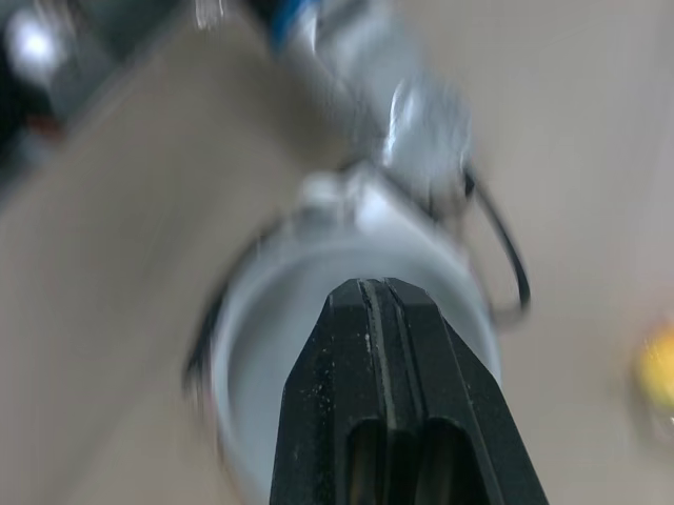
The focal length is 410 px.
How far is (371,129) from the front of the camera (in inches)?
8.21

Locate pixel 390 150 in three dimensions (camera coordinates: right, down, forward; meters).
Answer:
(0.025, -0.050, 0.203)

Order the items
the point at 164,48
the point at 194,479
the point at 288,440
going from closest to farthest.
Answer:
the point at 288,440
the point at 194,479
the point at 164,48

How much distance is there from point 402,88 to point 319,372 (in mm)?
176

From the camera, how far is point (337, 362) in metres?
0.06

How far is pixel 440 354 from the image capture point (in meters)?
0.06

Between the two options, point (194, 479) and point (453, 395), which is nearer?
point (453, 395)

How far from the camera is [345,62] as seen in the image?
200 mm

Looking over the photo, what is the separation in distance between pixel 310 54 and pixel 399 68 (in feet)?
0.15

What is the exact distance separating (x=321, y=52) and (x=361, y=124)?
0.04 m

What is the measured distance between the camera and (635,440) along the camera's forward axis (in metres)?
0.28

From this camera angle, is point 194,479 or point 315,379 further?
point 194,479

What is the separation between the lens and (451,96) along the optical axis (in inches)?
8.28

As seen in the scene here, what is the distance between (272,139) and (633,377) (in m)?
0.30

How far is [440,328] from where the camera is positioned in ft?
0.23

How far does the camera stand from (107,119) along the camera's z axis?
230 mm

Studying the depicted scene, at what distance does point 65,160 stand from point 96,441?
0.14 metres

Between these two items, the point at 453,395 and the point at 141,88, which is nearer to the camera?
the point at 453,395

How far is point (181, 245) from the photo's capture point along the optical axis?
0.728 ft

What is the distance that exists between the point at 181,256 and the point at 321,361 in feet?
0.57

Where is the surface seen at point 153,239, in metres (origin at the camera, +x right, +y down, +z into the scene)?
(-0.099, -0.008, 0.218)

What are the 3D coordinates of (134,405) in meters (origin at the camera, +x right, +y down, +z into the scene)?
(-0.098, 0.072, 0.195)

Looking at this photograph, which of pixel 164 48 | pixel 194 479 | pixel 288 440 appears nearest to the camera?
pixel 288 440
